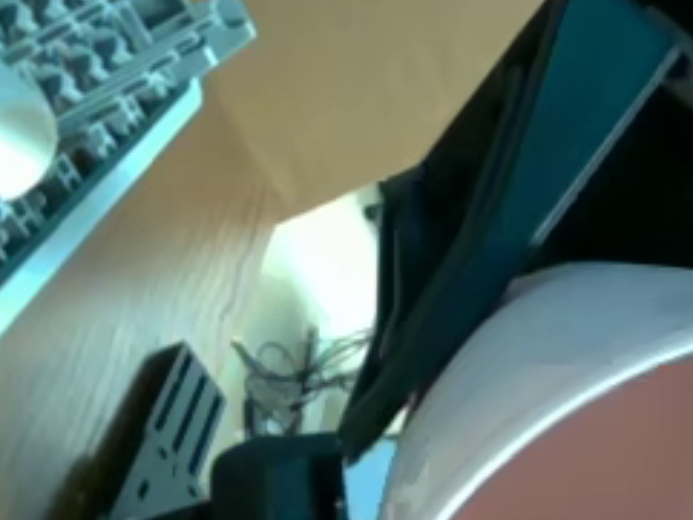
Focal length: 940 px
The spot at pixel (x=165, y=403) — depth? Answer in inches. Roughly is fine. 25
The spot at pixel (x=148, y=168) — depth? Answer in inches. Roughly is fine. 30
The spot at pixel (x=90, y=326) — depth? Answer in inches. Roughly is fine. 24
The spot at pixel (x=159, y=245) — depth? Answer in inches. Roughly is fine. 29
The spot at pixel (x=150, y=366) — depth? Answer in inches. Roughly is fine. 26
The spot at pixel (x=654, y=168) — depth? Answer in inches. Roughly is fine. 6
